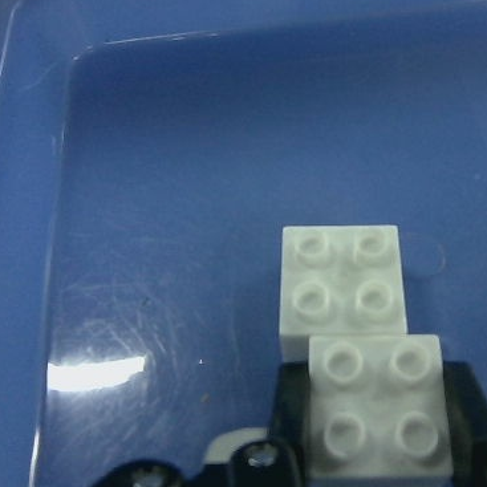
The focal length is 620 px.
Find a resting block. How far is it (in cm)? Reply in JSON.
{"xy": [341, 278], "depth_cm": 16.1}
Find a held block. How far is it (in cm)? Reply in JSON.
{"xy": [377, 406], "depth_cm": 14.0}
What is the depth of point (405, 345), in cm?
14.7
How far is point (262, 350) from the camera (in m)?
0.170
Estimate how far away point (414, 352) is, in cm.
14.6
